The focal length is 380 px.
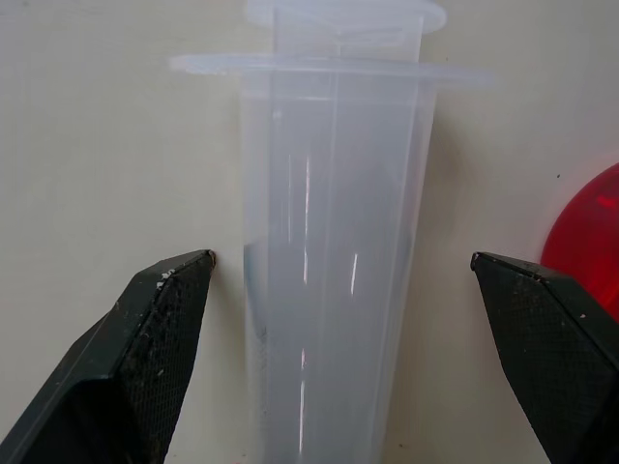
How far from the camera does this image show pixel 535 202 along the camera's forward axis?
0.107 meters

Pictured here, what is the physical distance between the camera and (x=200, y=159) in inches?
3.84

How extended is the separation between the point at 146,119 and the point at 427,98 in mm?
67

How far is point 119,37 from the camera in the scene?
0.091 meters

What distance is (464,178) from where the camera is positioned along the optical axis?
3.96 inches

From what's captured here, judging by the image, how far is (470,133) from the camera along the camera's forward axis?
97 mm

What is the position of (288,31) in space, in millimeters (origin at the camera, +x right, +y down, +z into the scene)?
(-5, -46, 86)

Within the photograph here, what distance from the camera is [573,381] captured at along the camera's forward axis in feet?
0.212

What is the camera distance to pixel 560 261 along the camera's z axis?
0.360 ft

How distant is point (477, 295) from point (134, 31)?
0.115m

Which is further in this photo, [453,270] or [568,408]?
[453,270]

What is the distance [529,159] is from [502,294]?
1.62 inches

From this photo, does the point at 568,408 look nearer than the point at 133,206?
Yes

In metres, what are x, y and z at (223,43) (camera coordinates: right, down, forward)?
(-0.021, -0.046, 0.091)

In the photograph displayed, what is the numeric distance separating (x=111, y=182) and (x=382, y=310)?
0.076m

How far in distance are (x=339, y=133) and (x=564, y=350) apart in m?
0.056

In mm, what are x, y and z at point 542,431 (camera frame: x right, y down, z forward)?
(44, 38, 71)

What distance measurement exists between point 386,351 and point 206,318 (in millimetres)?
50

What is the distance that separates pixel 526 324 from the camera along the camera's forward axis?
0.256 feet

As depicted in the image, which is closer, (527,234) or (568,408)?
(568,408)

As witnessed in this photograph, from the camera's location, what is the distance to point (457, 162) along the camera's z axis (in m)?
0.099
